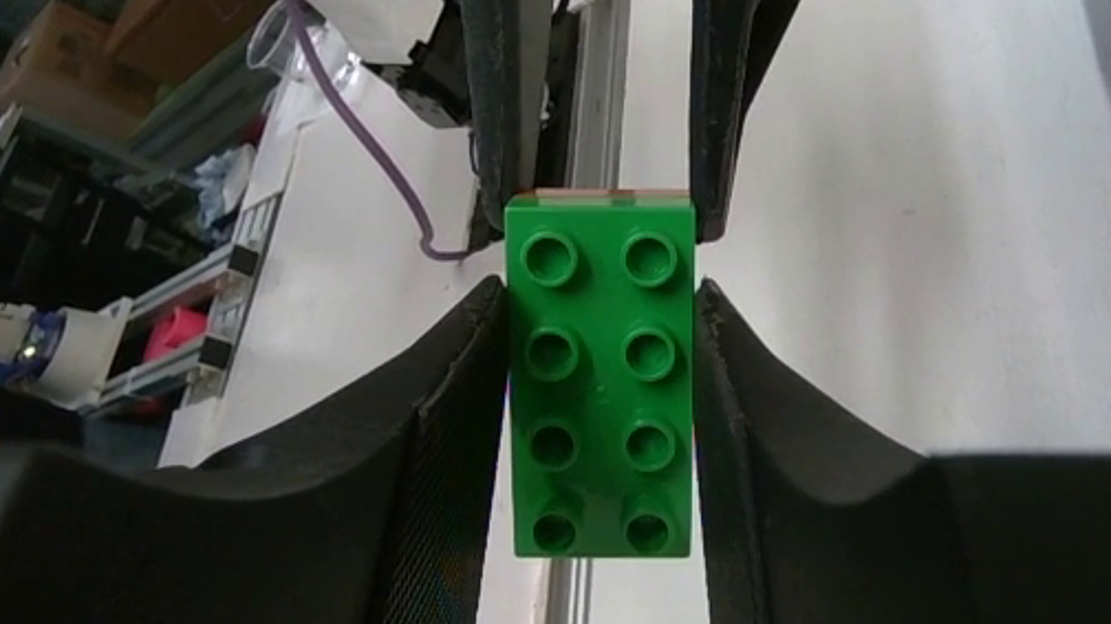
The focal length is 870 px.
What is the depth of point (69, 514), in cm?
3.9
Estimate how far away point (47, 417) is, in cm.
96.3
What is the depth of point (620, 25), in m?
0.68
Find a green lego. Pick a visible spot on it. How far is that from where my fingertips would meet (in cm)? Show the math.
Where the fingertips would meet: pixel (603, 298), depth ~ 14.9 cm
Green lego: pixel (598, 261), depth ~ 14.6 cm
Forward = object depth - fingertip depth = 14.6 - 14.9 = -0.3 cm
Right of the fingertips ~ -0.1 cm
Down from the fingertips ~ -0.7 cm
Distance = sqrt(forward**2 + right**2 + down**2) = sqrt((-0.3)**2 + (-0.1)**2 + (-0.7)**2) = 0.8 cm
